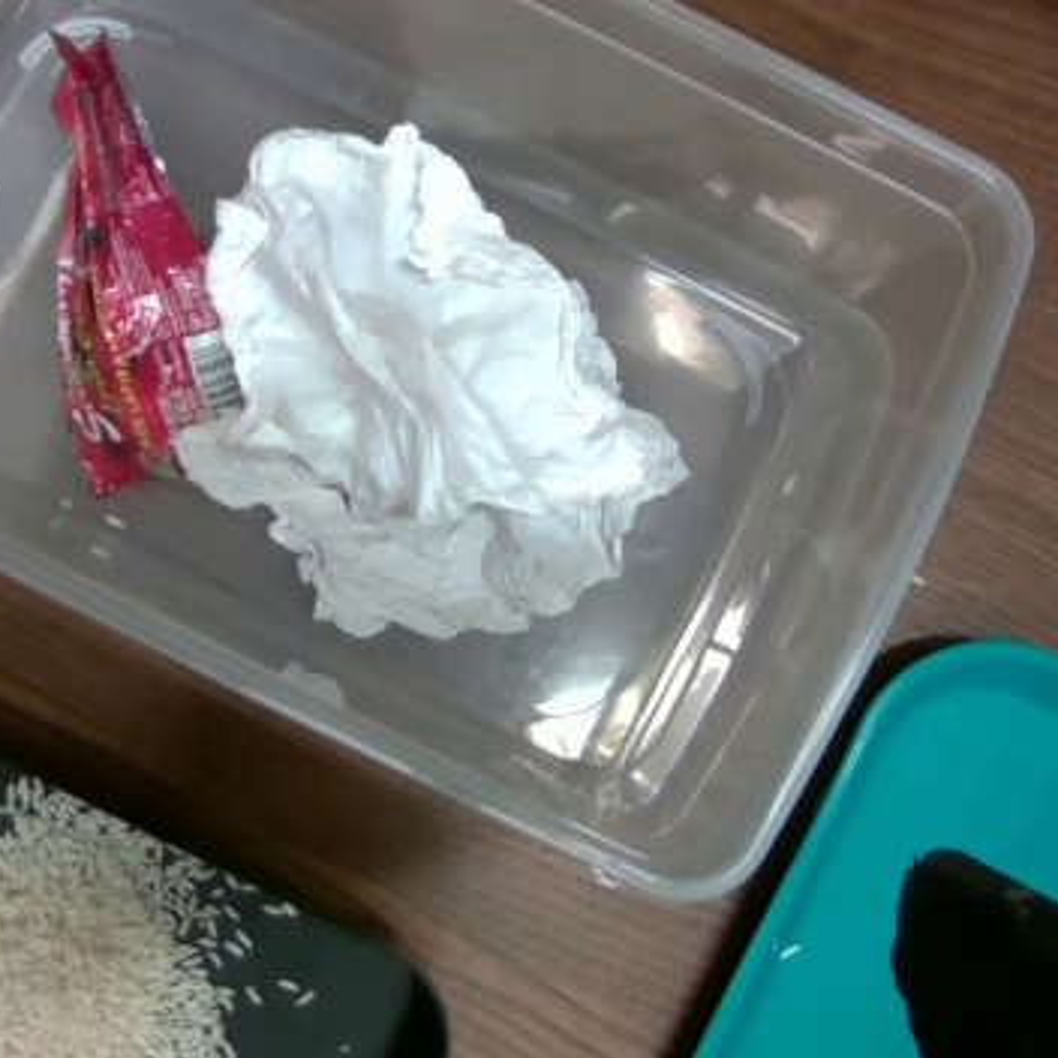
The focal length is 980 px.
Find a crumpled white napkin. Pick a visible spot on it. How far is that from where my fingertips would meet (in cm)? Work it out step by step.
Where the fingertips would meet: at (426, 890), depth ≈ 9.5 cm
Crumpled white napkin: at (419, 374), depth ≈ 29.1 cm
Ahead = object depth - fingertip depth = 29.1 - 9.5 = 19.6 cm
Right of the fingertips ≈ -0.4 cm
Down from the fingertips ≈ -8.4 cm
Distance = √(ahead² + right² + down²) = √(19.6² + (-0.4)² + (-8.4)²) = 21.3 cm
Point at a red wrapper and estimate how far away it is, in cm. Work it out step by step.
Pixel: (118, 275)
Edge pixels: (59, 269), (196, 235)
Span in the image = √((196 - 59)² + (269 - 235)²) = 141 px
Real span ≈ 4.3 cm
Depth = focal length × real span / span in the image = 980 × 4.3 / 141 = 29.9 cm
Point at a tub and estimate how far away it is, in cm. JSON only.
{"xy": [885, 275], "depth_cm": 29.5}
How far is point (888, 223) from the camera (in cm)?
26.2
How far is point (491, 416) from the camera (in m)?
0.296
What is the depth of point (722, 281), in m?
0.328
